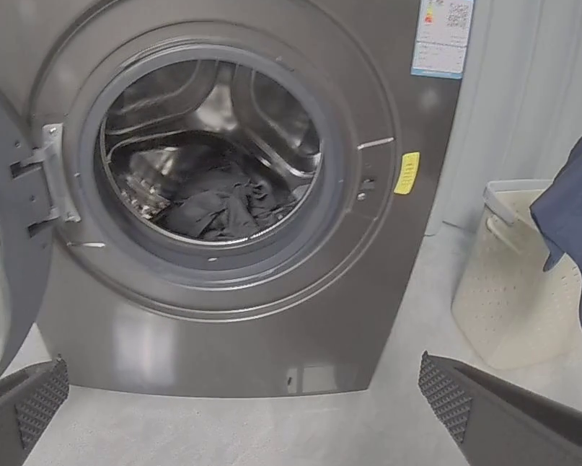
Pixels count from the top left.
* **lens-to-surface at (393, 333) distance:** 890 millimeters
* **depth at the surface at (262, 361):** 627 millimeters
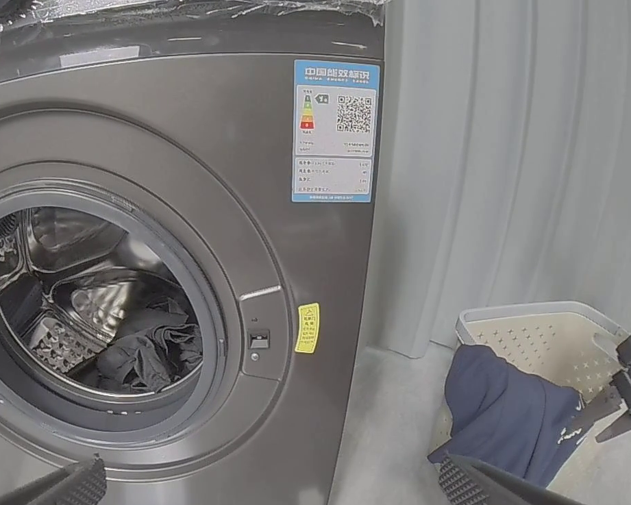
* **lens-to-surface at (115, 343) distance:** 507 millimeters
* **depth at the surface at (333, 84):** 263 millimeters
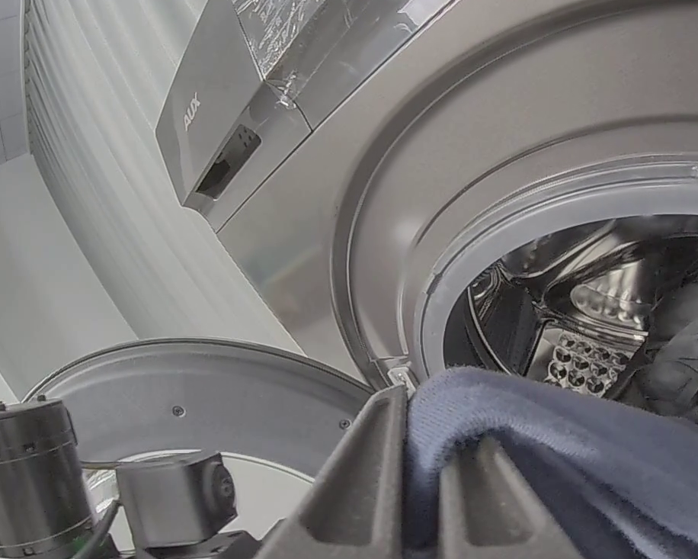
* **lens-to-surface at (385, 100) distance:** 176 millimeters
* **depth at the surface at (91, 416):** 299 millimeters
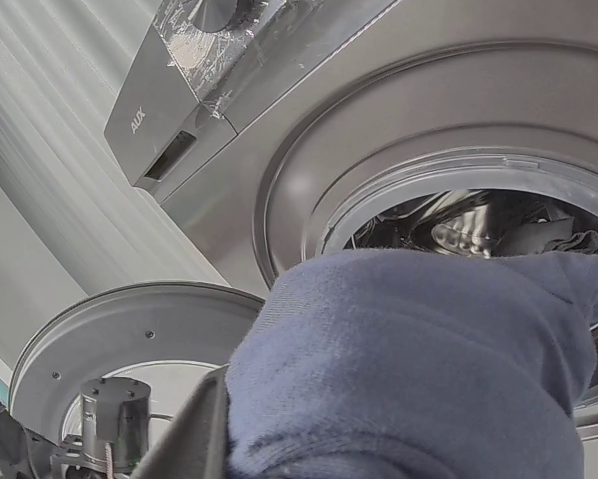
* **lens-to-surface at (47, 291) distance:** 3151 millimeters
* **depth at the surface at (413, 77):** 183 millimeters
